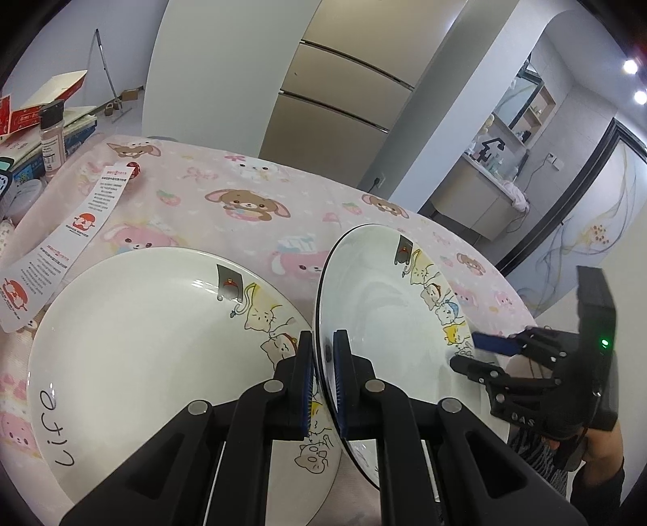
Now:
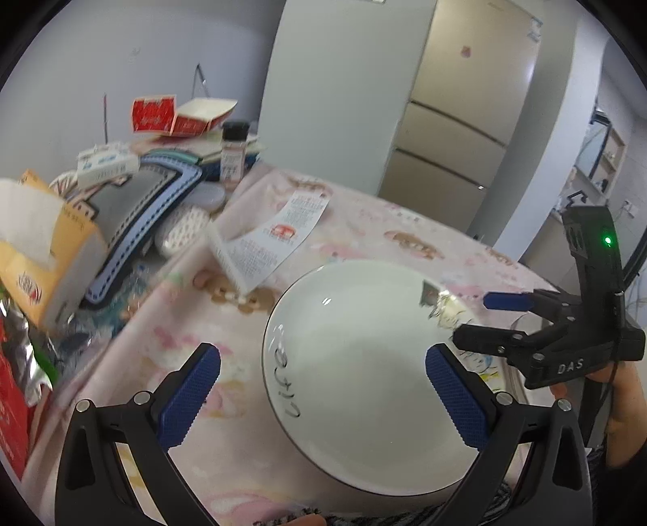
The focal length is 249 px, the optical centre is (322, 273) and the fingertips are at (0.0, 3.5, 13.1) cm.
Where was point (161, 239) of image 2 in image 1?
out of view
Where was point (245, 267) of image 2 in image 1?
[37, 282]
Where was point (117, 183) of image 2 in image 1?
out of view
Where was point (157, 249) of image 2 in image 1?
out of view
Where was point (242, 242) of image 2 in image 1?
[40, 250]
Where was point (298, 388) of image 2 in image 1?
[70, 431]
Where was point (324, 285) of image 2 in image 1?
[90, 293]
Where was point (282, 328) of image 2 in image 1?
[45, 364]
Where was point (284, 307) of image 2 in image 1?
[45, 335]
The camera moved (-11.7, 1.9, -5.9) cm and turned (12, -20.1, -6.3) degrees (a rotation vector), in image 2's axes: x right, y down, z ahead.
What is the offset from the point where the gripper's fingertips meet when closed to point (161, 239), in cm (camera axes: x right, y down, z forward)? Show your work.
In image 1: out of view, so can't triangulate
Depth by eye ≈ 20.0 cm
Right of the camera ≈ -15.4 cm
Down from the camera ≈ -3.3 cm
Offset = (right, down, depth) - fingertips = (-15.4, -3.3, 20.0) - (0.0, 3.5, 13.1) = (-15.4, -6.8, 6.9) cm
Would closing now pinch that exact spot? no
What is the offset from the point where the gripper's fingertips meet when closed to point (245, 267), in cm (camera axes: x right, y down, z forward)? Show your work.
In image 1: (37, 282)
Lens distortion: too large to triangulate
Depth by eye ≈ 22.7 cm
Right of the camera ≈ -7.3 cm
Down from the camera ≈ -0.6 cm
Offset = (right, down, depth) - fingertips = (-7.3, -0.6, 22.7) - (0.0, 3.5, 13.1) = (-7.3, -4.1, 9.6) cm
Would closing now pinch that exact spot? no
